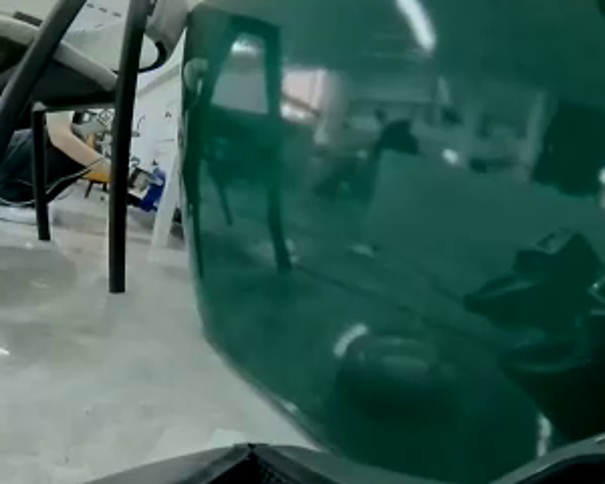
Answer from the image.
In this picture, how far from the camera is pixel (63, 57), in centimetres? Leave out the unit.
34.9
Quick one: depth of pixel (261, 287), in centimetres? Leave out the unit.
40.7
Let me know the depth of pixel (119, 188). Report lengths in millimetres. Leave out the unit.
499
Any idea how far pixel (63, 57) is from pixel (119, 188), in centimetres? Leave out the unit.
24.1
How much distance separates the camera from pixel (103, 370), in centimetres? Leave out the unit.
31.4
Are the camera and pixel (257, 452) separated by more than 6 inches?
no
